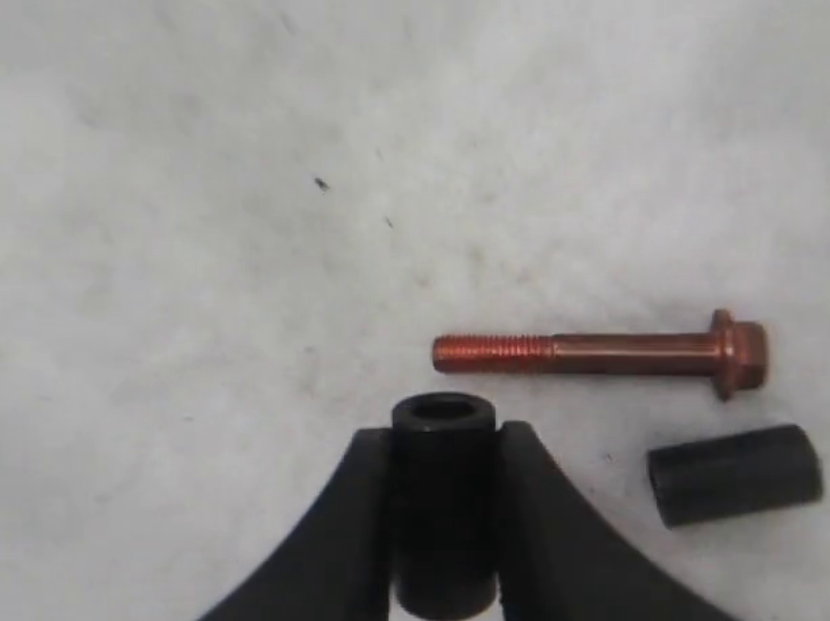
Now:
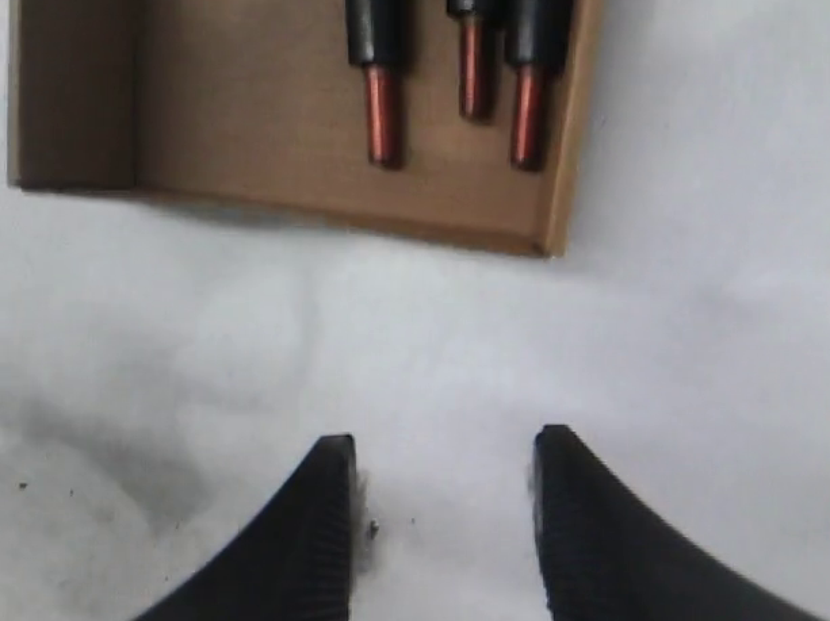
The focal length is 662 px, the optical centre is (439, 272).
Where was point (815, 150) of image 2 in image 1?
out of view
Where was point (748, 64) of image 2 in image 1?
out of view
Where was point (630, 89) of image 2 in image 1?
out of view
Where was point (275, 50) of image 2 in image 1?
out of view
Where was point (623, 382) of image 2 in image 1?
out of view
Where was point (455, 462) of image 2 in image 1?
out of view
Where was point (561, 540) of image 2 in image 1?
on the gripper
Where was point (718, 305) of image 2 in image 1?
out of view
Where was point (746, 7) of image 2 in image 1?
out of view
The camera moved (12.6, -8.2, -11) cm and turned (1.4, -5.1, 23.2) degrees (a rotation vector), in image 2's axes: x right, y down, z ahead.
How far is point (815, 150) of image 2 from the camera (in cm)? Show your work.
Match in image 1: out of view, so can't triangulate
Depth ≈ 20.3 cm
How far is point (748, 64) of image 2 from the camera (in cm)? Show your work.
Match in image 1: out of view, so can't triangulate
Depth ≈ 20.3 cm
